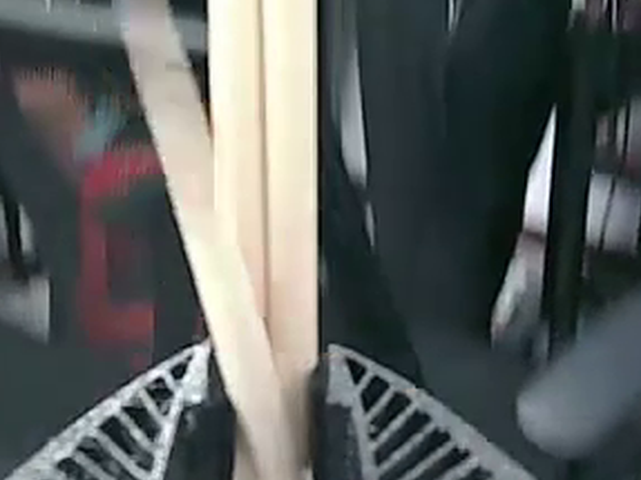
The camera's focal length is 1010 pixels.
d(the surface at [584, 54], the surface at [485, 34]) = 24.4 cm
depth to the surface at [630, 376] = 74.8 cm
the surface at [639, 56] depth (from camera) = 121.0 cm
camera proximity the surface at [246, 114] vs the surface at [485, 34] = The surface at [246, 114]
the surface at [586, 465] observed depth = 74.6 cm
